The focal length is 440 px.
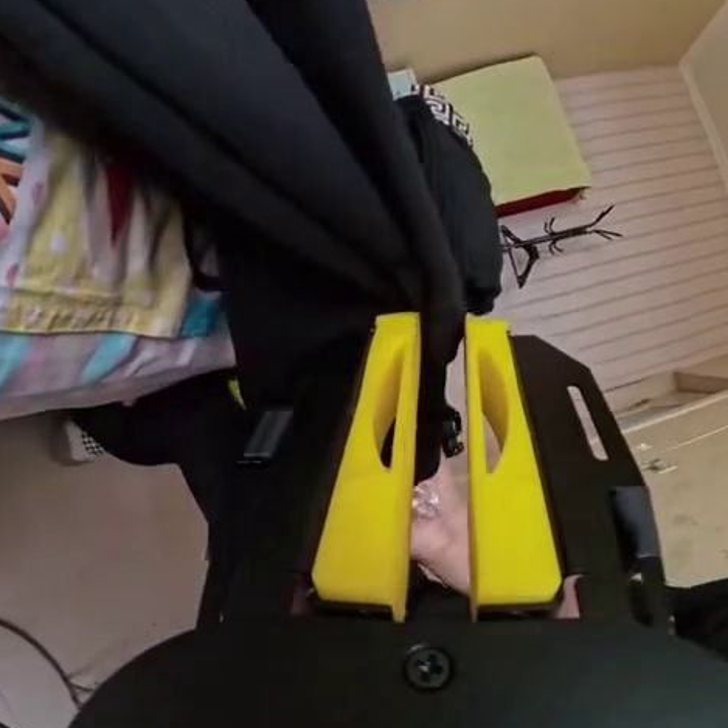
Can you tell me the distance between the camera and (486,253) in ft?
2.575

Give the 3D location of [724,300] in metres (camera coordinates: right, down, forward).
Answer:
(2.553, -0.422, 2.439)

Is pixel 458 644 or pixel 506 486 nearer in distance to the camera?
pixel 458 644

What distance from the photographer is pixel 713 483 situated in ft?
3.628

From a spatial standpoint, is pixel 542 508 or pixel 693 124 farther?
pixel 693 124

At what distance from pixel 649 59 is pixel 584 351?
2.322 meters

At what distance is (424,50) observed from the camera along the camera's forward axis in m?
2.156

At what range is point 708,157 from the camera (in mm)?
2385

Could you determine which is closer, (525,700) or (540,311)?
(525,700)

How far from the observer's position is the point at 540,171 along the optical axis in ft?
7.639

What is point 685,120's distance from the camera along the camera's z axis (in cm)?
239.5

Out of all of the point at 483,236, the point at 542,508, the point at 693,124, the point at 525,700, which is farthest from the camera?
the point at 693,124

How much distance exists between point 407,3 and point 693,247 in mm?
2483

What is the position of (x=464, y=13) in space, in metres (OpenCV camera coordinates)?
(0.460, -1.882, 1.864)

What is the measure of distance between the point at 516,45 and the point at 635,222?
4.740 ft

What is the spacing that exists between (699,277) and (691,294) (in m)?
0.149

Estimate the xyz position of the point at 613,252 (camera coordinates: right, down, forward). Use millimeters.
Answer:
(1654, -740, 2567)

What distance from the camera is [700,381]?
7.107 feet

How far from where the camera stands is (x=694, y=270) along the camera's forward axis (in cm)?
247.2

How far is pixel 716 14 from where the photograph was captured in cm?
171.4

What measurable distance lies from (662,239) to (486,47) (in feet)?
5.801

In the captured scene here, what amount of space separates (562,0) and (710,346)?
250.5 cm

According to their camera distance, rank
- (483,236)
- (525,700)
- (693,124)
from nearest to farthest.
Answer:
1. (525,700)
2. (483,236)
3. (693,124)
